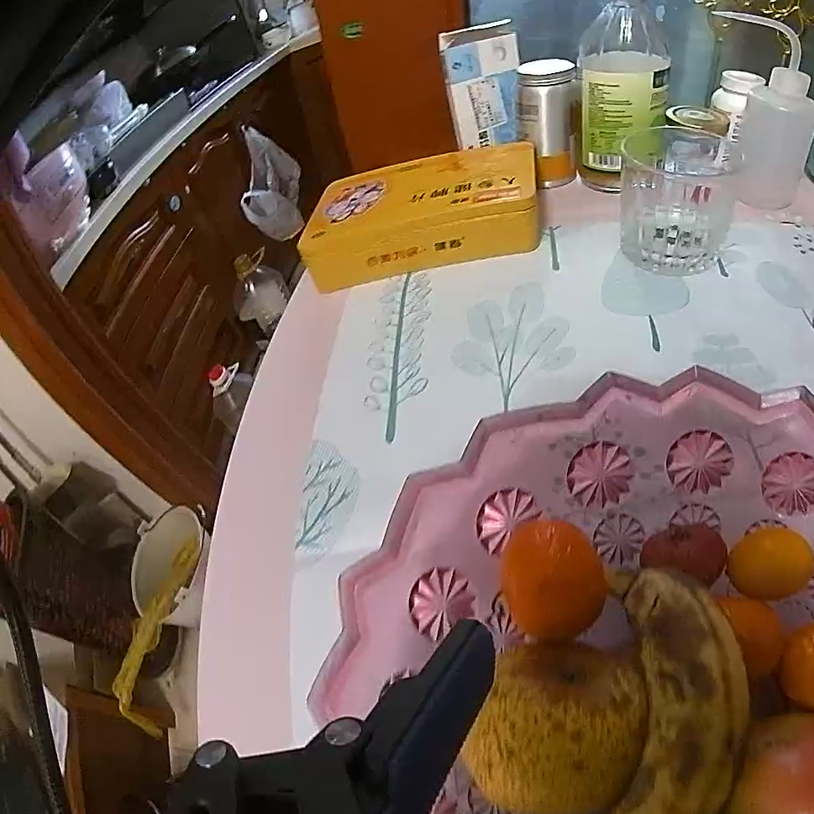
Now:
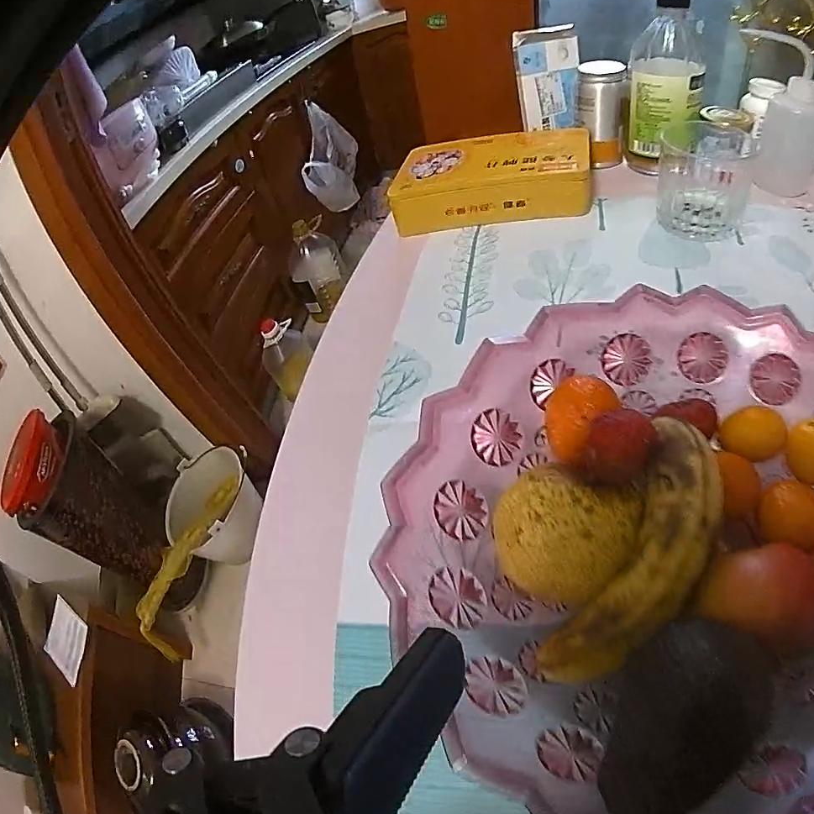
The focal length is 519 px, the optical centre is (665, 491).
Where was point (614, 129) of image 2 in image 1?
[564, 140]
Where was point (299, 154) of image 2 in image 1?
[239, 182]
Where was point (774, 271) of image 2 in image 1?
[769, 310]
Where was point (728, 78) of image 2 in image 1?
[694, 71]
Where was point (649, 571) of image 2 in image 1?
[664, 808]
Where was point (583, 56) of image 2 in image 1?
[523, 56]
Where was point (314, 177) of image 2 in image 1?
[255, 207]
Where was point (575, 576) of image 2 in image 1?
[569, 808]
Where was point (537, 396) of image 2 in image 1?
[488, 542]
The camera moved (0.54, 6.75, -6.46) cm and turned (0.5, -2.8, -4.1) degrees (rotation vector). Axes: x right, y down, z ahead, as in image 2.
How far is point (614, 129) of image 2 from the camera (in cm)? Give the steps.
Same point in image 1: (564, 140)
Lens distortion: too large to triangulate
Depth by eye ≈ 42.6 cm
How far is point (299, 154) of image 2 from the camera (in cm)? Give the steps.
Same point in image 1: (239, 182)
Lens distortion: too large to triangulate
Depth by eye ≈ 98.7 cm
